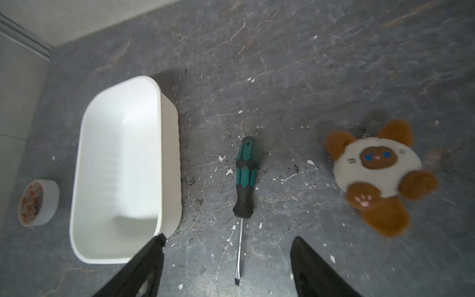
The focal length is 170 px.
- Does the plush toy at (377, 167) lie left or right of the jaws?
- right
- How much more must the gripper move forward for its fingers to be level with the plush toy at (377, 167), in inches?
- 3.1 inches
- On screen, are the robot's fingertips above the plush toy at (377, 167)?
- no
